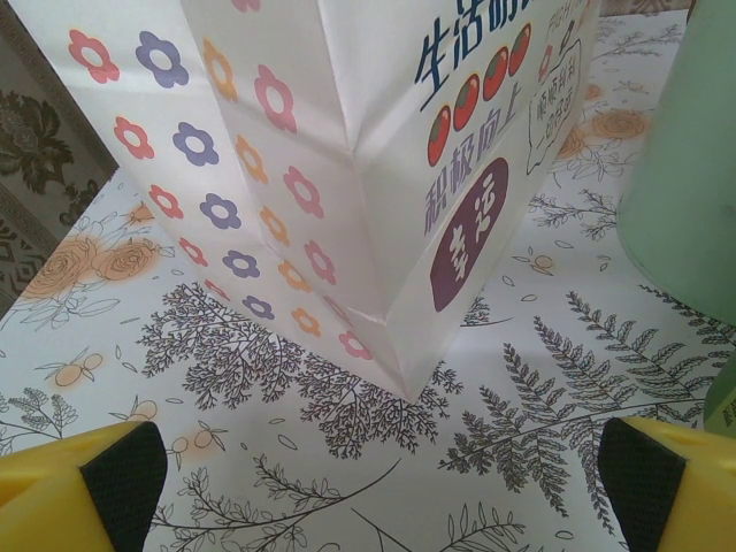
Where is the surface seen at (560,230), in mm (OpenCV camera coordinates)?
(89, -22, 210)

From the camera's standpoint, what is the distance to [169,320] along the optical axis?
8.23 inches

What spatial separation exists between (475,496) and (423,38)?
0.133 meters

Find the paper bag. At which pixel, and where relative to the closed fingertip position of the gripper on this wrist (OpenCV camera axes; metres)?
(346, 173), offset (-0.007, -0.055, -0.005)

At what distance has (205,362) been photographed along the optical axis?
191mm

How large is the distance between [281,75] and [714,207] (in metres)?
0.148

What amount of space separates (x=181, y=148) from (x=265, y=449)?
107 millimetres

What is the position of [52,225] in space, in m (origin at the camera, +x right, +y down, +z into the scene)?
(-0.237, -0.038, 0.329)

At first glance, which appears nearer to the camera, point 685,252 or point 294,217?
point 294,217

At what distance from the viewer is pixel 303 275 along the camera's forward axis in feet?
0.482

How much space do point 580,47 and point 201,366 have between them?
22.2 cm

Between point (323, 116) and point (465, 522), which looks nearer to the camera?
point (323, 116)

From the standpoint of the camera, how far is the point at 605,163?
0.235m

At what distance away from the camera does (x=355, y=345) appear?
0.531 feet

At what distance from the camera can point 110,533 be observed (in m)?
0.078

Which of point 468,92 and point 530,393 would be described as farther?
point 530,393

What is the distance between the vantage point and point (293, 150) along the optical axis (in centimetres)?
9.6

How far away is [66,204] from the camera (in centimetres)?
33.9
